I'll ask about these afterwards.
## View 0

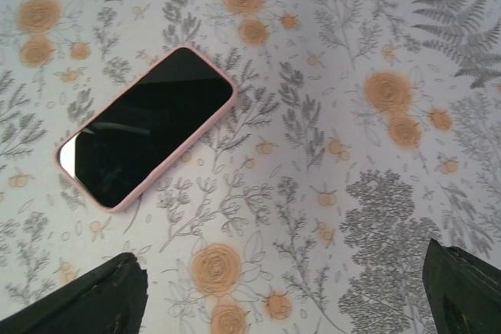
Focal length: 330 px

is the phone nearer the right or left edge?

Left

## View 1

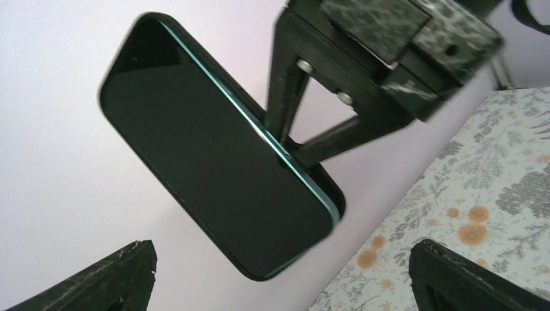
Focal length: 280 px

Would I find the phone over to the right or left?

Left

